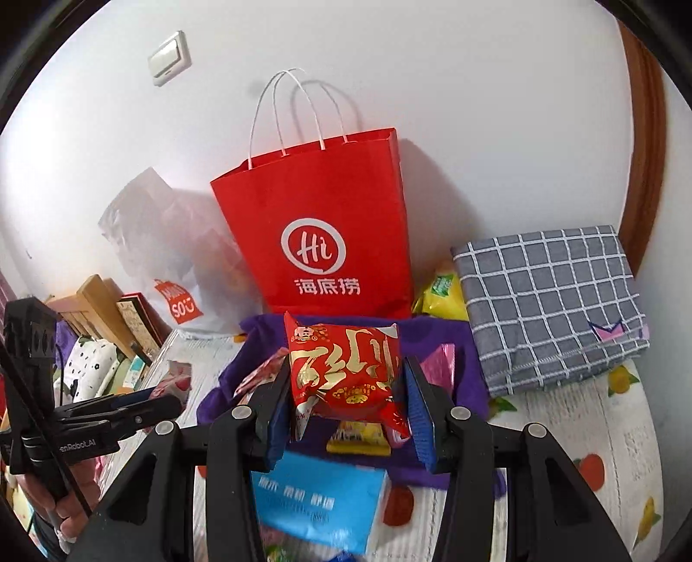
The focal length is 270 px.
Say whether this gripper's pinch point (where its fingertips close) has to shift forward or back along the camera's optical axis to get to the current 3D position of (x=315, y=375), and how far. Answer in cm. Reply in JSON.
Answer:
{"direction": "back", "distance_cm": 3.9}

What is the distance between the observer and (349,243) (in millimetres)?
314

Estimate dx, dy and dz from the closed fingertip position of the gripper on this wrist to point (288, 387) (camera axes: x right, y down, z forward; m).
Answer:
(-0.025, -0.002, -0.036)

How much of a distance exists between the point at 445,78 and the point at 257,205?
0.995 feet

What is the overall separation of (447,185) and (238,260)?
0.36 meters

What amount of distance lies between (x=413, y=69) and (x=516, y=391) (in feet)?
1.40

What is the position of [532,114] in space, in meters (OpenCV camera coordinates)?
(0.261, -0.261, 0.251)

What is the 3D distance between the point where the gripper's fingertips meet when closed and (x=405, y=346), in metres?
0.25

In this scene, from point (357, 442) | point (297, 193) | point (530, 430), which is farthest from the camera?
point (297, 193)

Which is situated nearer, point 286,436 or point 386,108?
point 286,436

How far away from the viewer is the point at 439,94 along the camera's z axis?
27.1 centimetres

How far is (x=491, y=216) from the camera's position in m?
0.37

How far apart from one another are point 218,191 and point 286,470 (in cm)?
33.0

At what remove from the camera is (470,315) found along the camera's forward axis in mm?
330

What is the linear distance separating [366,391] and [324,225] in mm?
245

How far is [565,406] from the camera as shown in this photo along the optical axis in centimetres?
23.8

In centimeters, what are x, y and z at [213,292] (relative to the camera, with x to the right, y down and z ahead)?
(-21.8, -0.2, 37.8)

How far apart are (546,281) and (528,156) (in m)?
0.19

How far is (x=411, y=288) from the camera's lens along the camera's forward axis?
0.37m

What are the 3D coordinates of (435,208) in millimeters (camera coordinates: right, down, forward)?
(129, -133, 384)

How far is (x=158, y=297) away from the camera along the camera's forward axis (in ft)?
1.33

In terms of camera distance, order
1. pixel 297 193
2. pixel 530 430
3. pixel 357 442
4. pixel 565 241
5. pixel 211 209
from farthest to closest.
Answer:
pixel 211 209
pixel 565 241
pixel 297 193
pixel 357 442
pixel 530 430

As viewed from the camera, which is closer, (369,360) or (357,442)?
(369,360)

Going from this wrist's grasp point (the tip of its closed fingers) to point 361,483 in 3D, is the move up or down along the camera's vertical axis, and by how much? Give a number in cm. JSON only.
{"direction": "down", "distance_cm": 13.2}

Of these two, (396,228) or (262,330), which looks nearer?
(396,228)

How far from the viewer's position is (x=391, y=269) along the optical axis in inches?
13.09

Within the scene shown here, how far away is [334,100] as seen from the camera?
0.975 feet
